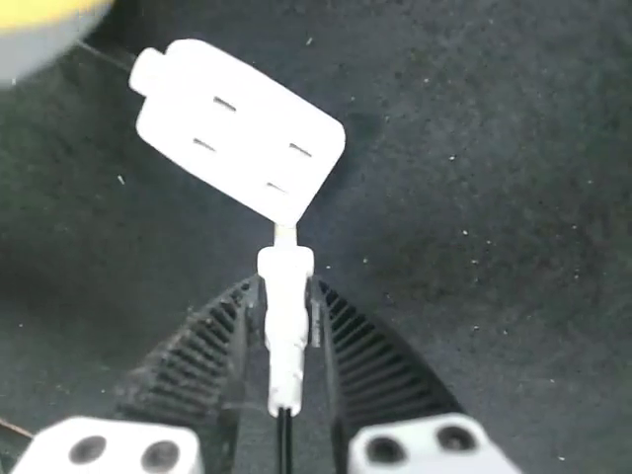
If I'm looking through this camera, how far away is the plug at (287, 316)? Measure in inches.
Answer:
Approximately 4.8 in
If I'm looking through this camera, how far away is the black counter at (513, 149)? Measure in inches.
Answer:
Approximately 5.0 in
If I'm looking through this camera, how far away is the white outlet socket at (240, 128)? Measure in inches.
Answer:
Approximately 4.6 in
